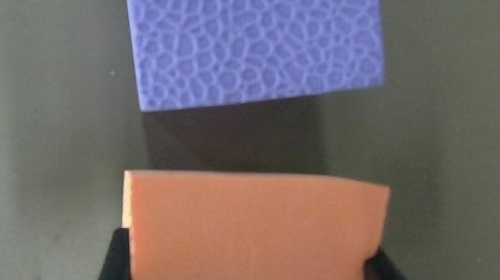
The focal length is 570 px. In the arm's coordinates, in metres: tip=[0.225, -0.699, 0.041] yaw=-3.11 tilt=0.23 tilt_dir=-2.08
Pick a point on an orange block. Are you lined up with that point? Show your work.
Orange block: at (246, 261)
Spot straight below the gripper: (242, 257)
Gap right in the picture ≈ -0.003 m
Gap up in the picture ≈ 0.006 m
Picture right, in the arm's axes = (cos(yaw), sin(yaw)) = (cos(-3.11), sin(-3.11)) = (-1.000, -0.032)
Picture up, in the arm's axes = (-sin(yaw), cos(yaw)) = (0.032, -1.000)
Move = gap right × picture right + gap up × picture up = -0.003 × (-1.000, -0.032) + 0.006 × (0.032, -1.000) = (0.003, -0.006) m
New position = tip + move = (0.225, -0.699) + (0.003, -0.006) = (0.228, -0.705) m
Distance to move = √(0.003² + (-0.006)²) = 0.007 m
Lined up (within 0.02 m)? 0.007 < 0.02, so yes
